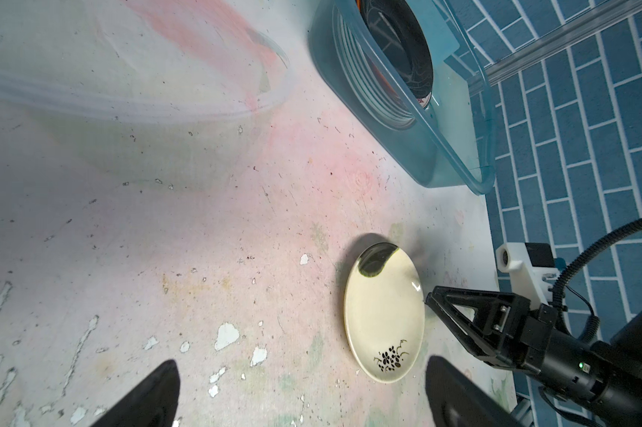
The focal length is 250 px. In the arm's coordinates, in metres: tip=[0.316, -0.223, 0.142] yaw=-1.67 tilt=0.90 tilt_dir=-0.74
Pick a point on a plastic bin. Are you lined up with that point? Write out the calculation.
Plastic bin: pixel (439, 141)
Going straight down, the gripper lands at: (197, 324)
Error right in the image: about 0.239 m
Error up in the image: about 0.184 m
Image right, in the arm's axes = (cos(yaw), sin(yaw)) = (cos(-1.67), sin(-1.67)) = (-0.099, -0.995)
Image up, in the arm's axes = (-sin(yaw), cos(yaw)) = (0.995, -0.099)
Move = error right * image right + error up * image up = 0.239 * (-0.099, -0.995) + 0.184 * (0.995, -0.099) = (0.159, -0.256) m
Goal = tip + move = (0.316, -0.223) + (0.159, -0.256) = (0.475, -0.479) m
Length of the move = sqrt(0.159^2 + (-0.256)^2) = 0.301 m
Lined up (within 0.02 m)? 0.301 >= 0.02, so no
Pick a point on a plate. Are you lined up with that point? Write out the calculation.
Plate: pixel (384, 295)
Going straight down, the gripper lands at: (197, 324)
Error right in the image: about 0.229 m
Error up in the image: about 0.013 m
Image right, in the arm's axes = (cos(yaw), sin(yaw)) = (cos(-1.67), sin(-1.67)) = (-0.099, -0.995)
Image up, in the arm's axes = (-sin(yaw), cos(yaw)) = (0.995, -0.099)
Move = error right * image right + error up * image up = 0.229 * (-0.099, -0.995) + 0.013 * (0.995, -0.099) = (-0.010, -0.229) m
Goal = tip + move = (0.316, -0.223) + (-0.010, -0.229) = (0.306, -0.452) m
Length of the move = sqrt((-0.010)^2 + (-0.229)^2) = 0.229 m
Lined up (within 0.02 m)? 0.229 >= 0.02, so no
